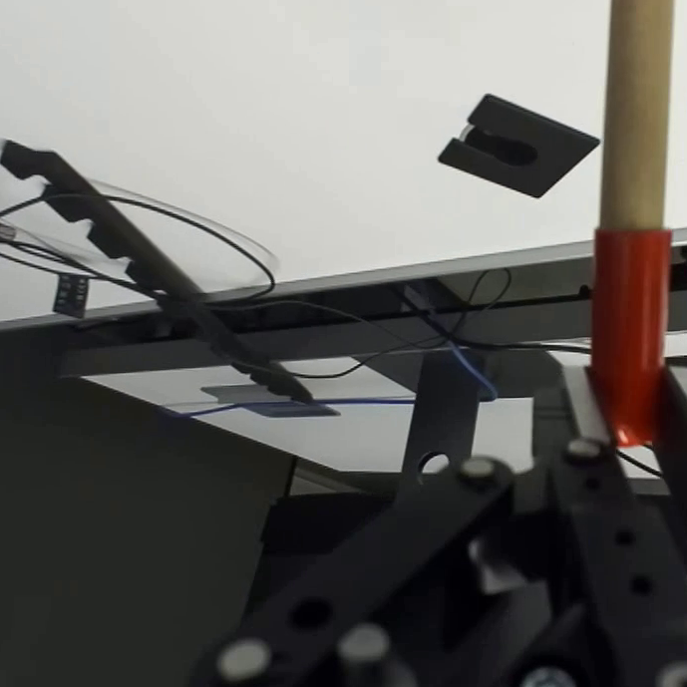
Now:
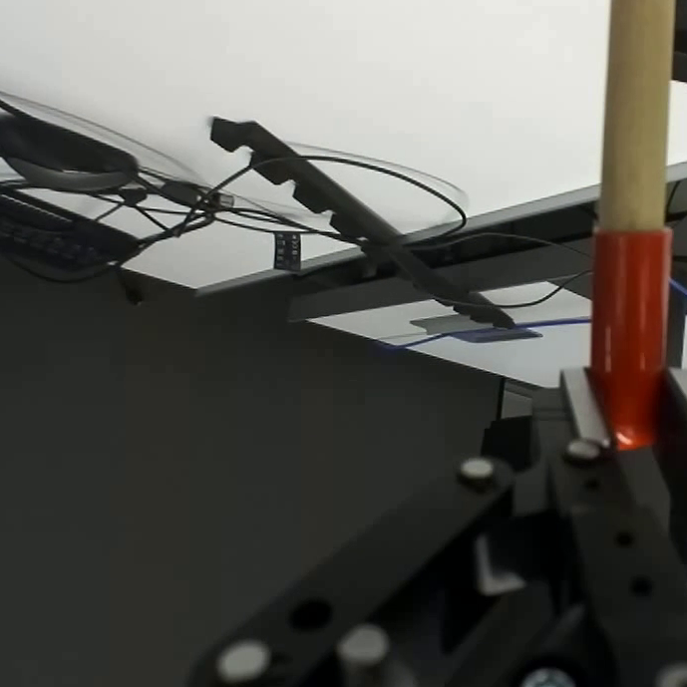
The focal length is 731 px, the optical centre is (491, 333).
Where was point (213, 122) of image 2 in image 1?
[6, 145]
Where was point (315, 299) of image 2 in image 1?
[94, 354]
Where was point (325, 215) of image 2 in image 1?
[121, 262]
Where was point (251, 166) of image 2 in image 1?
[43, 197]
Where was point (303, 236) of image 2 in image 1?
[92, 282]
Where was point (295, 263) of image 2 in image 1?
[79, 310]
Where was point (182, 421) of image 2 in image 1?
out of view
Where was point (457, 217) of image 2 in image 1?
[265, 281]
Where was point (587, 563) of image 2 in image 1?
on the gripper
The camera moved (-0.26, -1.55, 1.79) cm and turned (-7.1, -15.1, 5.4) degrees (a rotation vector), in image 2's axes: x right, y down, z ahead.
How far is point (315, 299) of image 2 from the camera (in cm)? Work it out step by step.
Same point in image 1: (94, 354)
Lens distortion: small
With the camera's turn undone = (94, 354) rotated by (7.1, 15.1, -5.4) degrees = (316, 290)
Disparity in y = 290 - 299 = -9 px, too small to triangulate
Estimated depth ≈ 121.9 cm
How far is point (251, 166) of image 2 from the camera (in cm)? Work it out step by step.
Same point in image 1: (43, 197)
Lens distortion: small
With the camera's turn undone = (43, 197) rotated by (7.1, 15.1, -5.4) degrees = (255, 153)
Disparity in y = 153 - 166 = -13 px
Pixels from centre = 153 - 333 = -180 px
Depth = (focal length * move down - pixels from centre * move ahead) / disparity = (731 * (-1.55) - (-180) * 1.79) / (-13) = (-1133.05 - (-322.2)) / (-13) = -810.85 / (-13) = 62.4 cm
